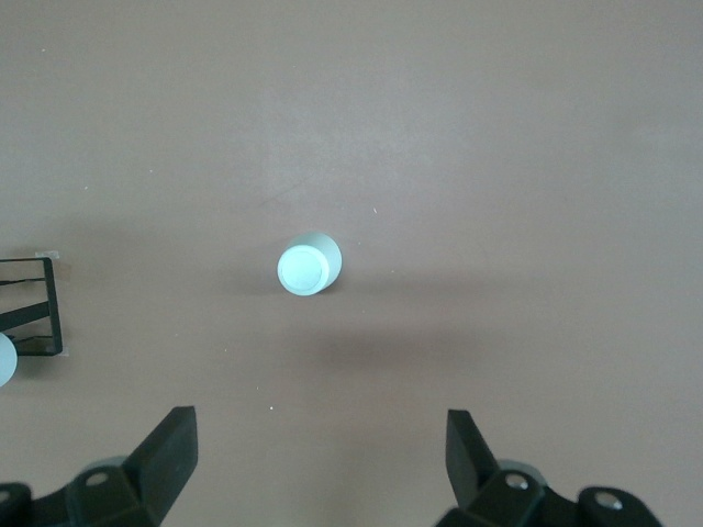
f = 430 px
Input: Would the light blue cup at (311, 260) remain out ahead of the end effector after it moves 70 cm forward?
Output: No
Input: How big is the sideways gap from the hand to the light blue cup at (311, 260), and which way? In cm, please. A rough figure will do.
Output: To be in line with the light blue cup at (311, 260), the fingertips should slide 3 cm to the left.
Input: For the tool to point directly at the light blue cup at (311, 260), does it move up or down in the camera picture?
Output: To face the light blue cup at (311, 260) head-on, the arm should shift in its camera frame up.
